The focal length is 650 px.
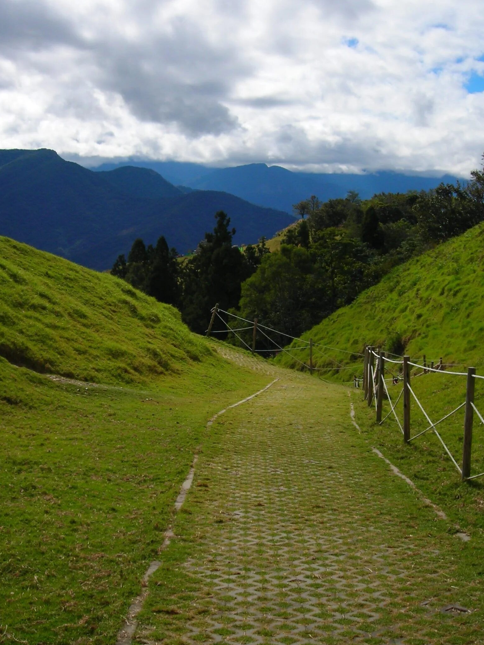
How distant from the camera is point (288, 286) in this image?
173 ft

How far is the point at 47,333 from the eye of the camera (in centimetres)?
1982

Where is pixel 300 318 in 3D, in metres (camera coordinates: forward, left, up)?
(52.25, -4.72, 0.31)

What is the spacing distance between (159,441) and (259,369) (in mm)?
19605

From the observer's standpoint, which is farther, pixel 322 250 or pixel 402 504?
pixel 322 250

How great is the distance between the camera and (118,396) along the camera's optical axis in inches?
713

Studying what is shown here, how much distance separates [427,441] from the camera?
13.5m

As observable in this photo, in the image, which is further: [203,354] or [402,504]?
[203,354]

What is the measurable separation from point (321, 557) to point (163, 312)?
83.3 feet

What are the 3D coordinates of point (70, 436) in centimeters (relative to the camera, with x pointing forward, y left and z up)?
(1274, 338, -225)

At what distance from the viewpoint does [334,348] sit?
35.7 metres

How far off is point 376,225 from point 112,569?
56788mm

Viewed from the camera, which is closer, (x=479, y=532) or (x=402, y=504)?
(x=479, y=532)

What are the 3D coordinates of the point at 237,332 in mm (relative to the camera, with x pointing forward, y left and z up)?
(48277, 363, -718)

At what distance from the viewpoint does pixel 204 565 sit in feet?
22.5

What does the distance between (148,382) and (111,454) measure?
985 cm

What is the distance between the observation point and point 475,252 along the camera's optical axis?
29.7m

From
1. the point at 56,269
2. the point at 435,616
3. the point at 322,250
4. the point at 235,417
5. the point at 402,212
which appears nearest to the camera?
the point at 435,616

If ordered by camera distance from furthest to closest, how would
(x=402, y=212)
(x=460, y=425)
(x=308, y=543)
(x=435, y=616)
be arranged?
(x=402, y=212) → (x=460, y=425) → (x=308, y=543) → (x=435, y=616)

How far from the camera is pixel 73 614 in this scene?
5.56 metres

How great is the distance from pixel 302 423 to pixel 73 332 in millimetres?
8982

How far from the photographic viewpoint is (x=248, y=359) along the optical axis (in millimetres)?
34554

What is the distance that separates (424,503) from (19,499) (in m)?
5.73
